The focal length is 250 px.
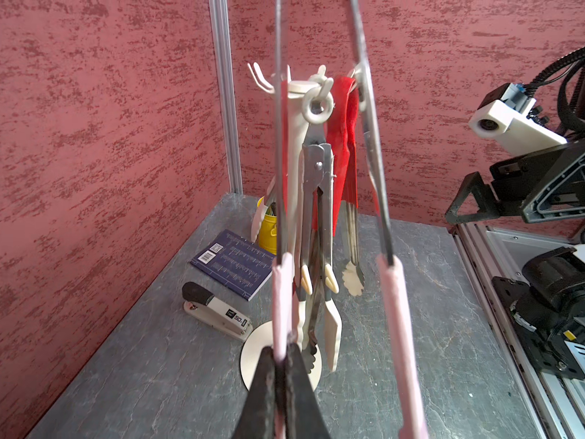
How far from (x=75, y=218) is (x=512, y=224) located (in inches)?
41.06

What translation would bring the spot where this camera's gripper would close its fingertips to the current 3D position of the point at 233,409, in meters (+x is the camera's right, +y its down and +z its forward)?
(-0.085, 0.220, 0.275)

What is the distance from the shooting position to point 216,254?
606 millimetres

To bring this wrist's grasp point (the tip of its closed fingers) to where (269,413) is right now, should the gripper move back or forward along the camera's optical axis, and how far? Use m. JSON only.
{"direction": "back", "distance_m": 0.031}

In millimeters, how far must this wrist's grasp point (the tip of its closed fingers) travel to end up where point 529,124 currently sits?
359

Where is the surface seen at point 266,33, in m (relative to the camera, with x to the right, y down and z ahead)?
(-0.068, -0.448, 0.628)

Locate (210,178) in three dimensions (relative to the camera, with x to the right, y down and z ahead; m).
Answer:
(-0.249, -0.114, 0.723)

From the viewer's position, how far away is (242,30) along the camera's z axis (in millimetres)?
634

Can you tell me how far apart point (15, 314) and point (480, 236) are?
39.03 inches

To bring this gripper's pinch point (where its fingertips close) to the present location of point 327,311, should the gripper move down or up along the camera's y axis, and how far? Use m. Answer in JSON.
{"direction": "down", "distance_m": 0.034}

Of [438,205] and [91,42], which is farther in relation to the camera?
[438,205]

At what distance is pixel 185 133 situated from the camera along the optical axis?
572mm

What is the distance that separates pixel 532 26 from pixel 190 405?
0.92m

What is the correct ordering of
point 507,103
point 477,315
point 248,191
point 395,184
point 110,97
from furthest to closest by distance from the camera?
1. point 248,191
2. point 395,184
3. point 477,315
4. point 110,97
5. point 507,103

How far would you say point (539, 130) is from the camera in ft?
0.94

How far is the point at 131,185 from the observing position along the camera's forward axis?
443 millimetres

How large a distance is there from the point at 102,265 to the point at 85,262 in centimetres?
3.3

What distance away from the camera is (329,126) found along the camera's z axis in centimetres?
19.3

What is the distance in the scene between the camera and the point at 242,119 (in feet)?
2.51

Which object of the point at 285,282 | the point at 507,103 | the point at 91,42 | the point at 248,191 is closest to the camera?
the point at 285,282

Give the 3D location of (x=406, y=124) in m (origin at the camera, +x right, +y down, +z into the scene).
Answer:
(0.301, -0.237, 0.671)

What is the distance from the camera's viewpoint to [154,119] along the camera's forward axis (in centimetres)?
47.1

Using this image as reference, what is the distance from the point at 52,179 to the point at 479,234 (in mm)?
959

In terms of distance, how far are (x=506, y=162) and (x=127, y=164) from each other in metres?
0.58

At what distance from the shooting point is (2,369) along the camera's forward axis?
29.6cm

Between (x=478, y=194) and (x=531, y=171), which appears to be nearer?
(x=531, y=171)

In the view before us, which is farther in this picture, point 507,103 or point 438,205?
point 438,205
